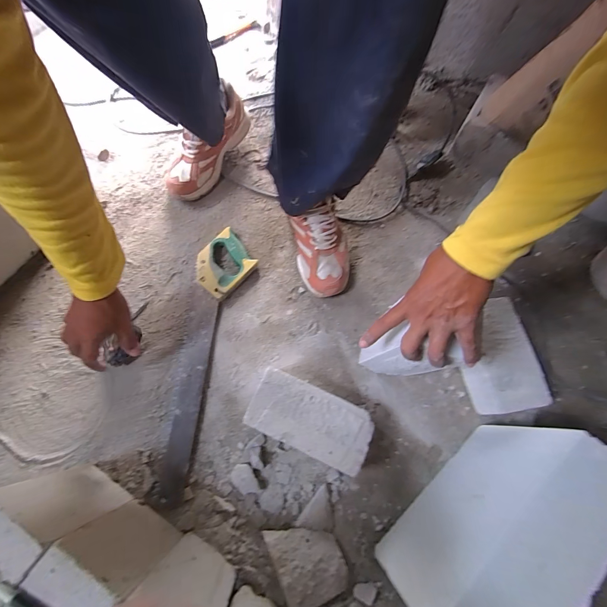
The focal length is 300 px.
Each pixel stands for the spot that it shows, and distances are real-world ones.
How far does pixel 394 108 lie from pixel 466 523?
51.8 cm

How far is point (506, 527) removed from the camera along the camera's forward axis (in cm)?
34.8

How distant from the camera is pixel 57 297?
2.011ft

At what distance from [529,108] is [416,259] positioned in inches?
13.86

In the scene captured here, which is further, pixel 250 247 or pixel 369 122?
pixel 250 247

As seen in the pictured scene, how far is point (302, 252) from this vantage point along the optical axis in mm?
629

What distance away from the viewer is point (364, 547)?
480 mm

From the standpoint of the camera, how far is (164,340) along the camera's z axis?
1.943ft

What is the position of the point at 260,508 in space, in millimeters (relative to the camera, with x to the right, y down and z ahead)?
(-71, 341, 489)

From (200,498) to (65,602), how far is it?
21.0 centimetres

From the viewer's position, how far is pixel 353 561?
472 mm

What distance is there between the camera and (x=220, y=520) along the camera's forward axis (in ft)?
1.561

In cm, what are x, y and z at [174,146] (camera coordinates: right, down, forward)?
(-32.3, -39.1, 76.5)

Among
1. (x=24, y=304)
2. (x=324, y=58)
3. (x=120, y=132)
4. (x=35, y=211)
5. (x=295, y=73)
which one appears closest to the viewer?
(x=35, y=211)

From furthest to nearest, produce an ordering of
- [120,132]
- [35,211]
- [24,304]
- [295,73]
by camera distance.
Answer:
1. [120,132]
2. [24,304]
3. [295,73]
4. [35,211]

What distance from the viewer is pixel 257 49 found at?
955 millimetres

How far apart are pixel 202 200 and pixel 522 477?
772 mm

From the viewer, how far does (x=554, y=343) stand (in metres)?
0.637

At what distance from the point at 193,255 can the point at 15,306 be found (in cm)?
36.4

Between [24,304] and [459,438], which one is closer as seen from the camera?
[459,438]

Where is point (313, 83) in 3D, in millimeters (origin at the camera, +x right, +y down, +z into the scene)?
(12, -272, 388)

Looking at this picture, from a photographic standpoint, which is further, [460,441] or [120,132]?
[120,132]

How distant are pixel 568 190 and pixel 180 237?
65.9cm
